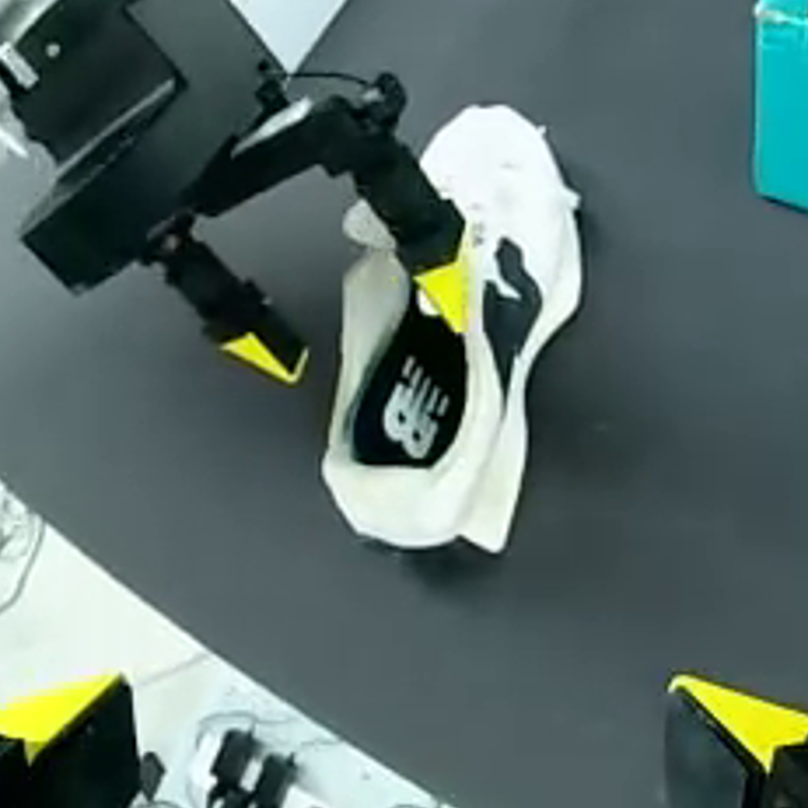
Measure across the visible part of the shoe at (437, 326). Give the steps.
True span ≈ 12.0 cm
Edges: (344, 317), (550, 338)
Span in pixels = √((550 − 344)² + (338 − 317)²) = 207 px
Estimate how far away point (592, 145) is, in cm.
47.3
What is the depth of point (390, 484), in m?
0.36
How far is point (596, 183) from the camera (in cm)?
46.3
